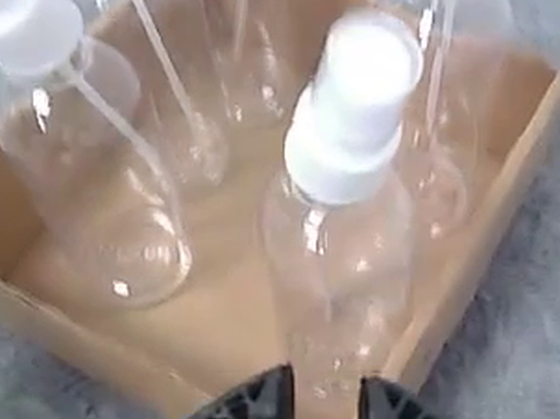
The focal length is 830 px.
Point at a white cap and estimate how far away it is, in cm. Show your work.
Location: (344, 133)
Opposite edges: (304, 91), (400, 123)
Size in the image = sqrt((400 - 304)**2 + (123 - 91)**2) = 101 px
True size ~ 2.1 cm
Distance = focal length * true size / size in the image = 830 * 2.1 / 101 = 17.3 cm
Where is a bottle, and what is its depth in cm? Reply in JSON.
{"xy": [135, 227], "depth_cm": 30.8}
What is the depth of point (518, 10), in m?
0.389
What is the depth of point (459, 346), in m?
0.294
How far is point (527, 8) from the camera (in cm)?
39.0
